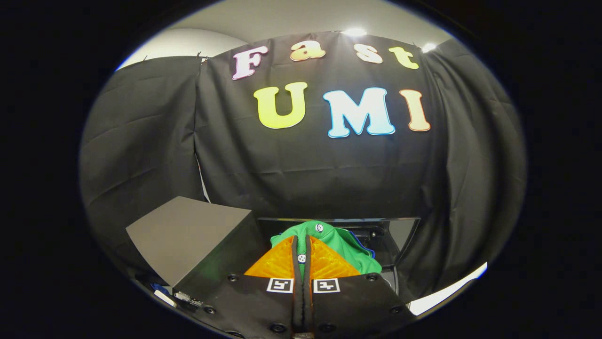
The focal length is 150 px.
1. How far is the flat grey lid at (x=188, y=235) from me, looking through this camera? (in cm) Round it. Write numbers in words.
twenty-three centimetres
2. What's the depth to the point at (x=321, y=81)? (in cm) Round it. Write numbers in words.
seventy-one centimetres
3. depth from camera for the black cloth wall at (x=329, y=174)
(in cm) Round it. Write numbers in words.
eighty-one centimetres
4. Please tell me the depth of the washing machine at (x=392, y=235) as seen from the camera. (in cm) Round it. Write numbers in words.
twenty-six centimetres
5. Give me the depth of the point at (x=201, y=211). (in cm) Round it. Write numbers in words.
thirty-four centimetres
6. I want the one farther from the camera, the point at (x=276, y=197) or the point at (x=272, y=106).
the point at (x=276, y=197)
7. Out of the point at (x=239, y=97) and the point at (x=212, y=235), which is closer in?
the point at (x=212, y=235)
